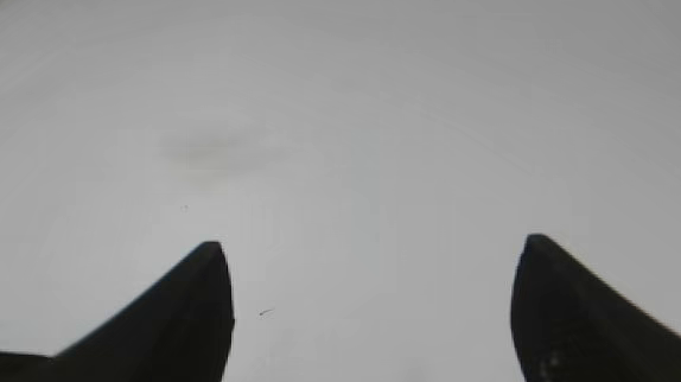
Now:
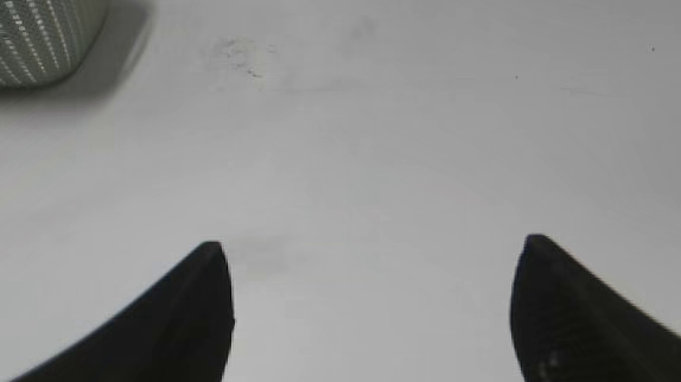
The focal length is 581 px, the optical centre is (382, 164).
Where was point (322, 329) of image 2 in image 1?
[300, 232]
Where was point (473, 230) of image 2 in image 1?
[464, 117]
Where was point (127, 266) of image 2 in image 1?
[81, 168]
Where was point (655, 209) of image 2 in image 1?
[666, 85]
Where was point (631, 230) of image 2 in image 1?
[638, 111]
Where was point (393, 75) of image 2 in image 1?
out of view
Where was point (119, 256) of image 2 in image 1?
[71, 157]
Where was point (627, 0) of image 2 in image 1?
out of view
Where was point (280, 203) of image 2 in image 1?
[247, 91]
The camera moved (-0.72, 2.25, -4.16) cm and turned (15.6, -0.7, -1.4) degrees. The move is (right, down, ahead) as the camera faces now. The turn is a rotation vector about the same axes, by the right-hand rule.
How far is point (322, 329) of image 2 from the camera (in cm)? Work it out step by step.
Match in image 1: (300, 232)
Lens distortion: small
Without the rotation = (300, 232) rotated by (-15.6, 0.7, 1.4) degrees = (298, 400)
Disparity in y = 400 - 329 = 71 px
Pixels from centre = 400 - 164 = 236 px
Depth = (focal length * move down - pixels from centre * move ahead) / disparity = (581 * 2.25 - 236 * (-4.16)) / 71 = (1307.25 - (-981.76)) / 71 = 2289.01 / 71 = 32.2 cm
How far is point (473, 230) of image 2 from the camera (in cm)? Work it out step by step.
Match in image 1: (464, 117)
Lens distortion: small
Without the rotation = (464, 117) rotated by (-15.6, 0.7, 1.4) degrees = (472, 279)
Disparity in y = 279 - 230 = 49 px
Pixels from centre = 279 - 164 = 115 px
Depth = (focal length * move down - pixels from centre * move ahead) / disparity = (581 * 2.25 - 115 * (-4.16)) / 49 = (1307.25 - (-478.4)) / 49 = 1785.65 / 49 = 36.4 cm
